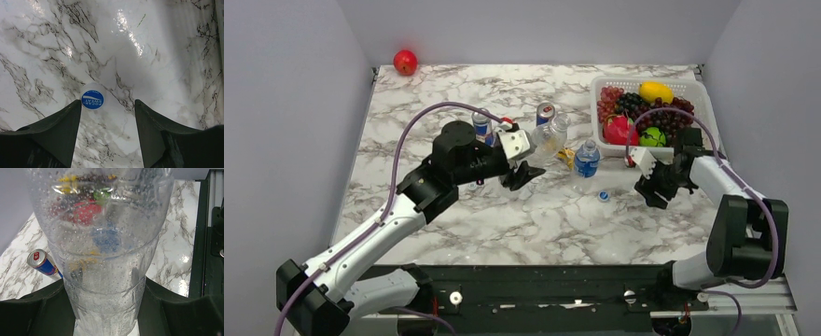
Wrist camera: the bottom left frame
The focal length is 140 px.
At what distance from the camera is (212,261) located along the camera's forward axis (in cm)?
40.6

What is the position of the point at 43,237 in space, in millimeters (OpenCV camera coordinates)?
(-290, -66, 569)

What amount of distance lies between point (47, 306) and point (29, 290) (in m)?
0.478

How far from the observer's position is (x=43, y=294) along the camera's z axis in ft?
0.262

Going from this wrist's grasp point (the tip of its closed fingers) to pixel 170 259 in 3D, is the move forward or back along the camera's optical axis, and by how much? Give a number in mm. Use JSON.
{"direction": "forward", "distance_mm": 281}

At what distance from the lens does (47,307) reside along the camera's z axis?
0.070 meters

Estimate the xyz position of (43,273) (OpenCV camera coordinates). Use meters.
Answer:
(-0.195, 0.055, 0.384)

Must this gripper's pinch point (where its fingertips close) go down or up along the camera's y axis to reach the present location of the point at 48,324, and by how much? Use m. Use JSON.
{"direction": "down", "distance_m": 0.019}

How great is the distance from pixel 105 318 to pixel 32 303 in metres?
0.033

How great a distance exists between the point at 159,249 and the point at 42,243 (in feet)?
1.491

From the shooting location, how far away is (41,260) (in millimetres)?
349

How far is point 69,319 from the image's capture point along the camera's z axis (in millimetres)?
105

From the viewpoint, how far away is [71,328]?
110mm

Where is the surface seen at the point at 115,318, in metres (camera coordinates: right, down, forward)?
(0.001, 0.031, 0.064)

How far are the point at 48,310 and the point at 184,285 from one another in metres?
0.401

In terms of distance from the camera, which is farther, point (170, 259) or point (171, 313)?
point (170, 259)

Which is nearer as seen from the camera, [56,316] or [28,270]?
[56,316]

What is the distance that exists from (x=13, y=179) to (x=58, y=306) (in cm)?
69.2

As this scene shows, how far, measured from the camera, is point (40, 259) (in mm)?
352

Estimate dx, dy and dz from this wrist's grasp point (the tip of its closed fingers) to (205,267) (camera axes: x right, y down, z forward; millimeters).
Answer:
(282, 24, 254)

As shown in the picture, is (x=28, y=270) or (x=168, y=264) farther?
(x=28, y=270)

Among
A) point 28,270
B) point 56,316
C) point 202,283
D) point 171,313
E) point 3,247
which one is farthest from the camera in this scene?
point 3,247

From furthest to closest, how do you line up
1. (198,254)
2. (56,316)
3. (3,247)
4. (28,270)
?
(3,247) → (28,270) → (198,254) → (56,316)

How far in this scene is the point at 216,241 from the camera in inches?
16.71

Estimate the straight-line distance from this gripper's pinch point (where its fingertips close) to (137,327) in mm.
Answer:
282

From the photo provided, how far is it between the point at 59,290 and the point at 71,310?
3.2cm

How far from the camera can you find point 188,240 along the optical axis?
1.479 feet
